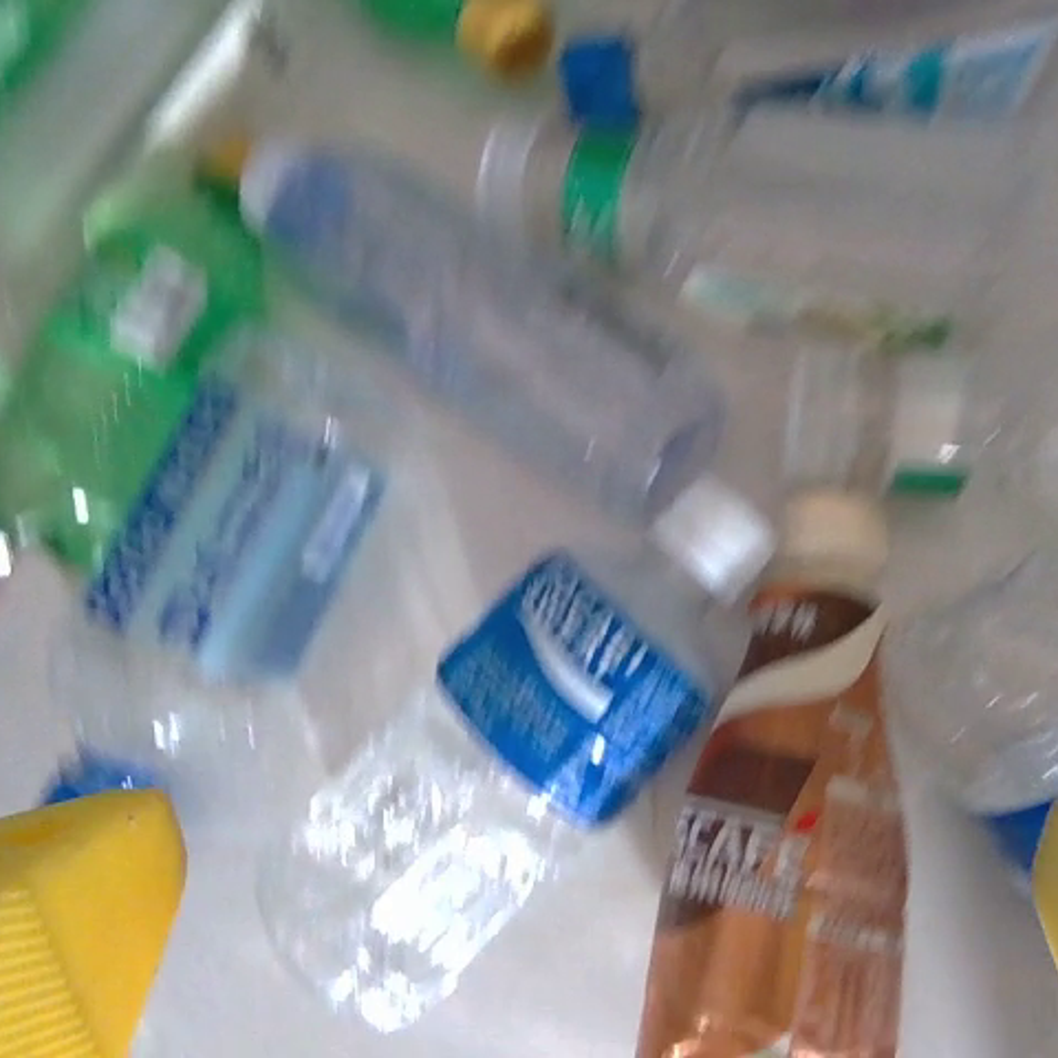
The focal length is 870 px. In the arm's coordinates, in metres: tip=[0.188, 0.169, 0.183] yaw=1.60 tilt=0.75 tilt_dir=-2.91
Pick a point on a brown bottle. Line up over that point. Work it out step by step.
Brown bottle: at (803, 882)
Spot straight below the gripper: (702, 798)
Offset right in the image ≈ 0.022 m
Offset up in the image ≈ -0.018 m
Image right, in the arm's axes = (cos(yaw), sin(yaw)) = (cos(1.60), sin(1.60)) = (-0.029, 1.000)
Image up, in the arm's axes = (-sin(yaw), cos(yaw)) = (-1.000, -0.029)
Move = offset right * image right + offset up * image up = 0.022 * (-0.029, 1.000) + (-0.018) * (-1.000, -0.029) = (0.017, 0.023) m
New position = tip + move = (0.188, 0.169) + (0.017, 0.023) = (0.205, 0.192) m
Length of the move = sqrt(0.017^2 + 0.023^2) = 0.029 m
Already lined up (within 0.02 m)? 0.029 >= 0.02, so no
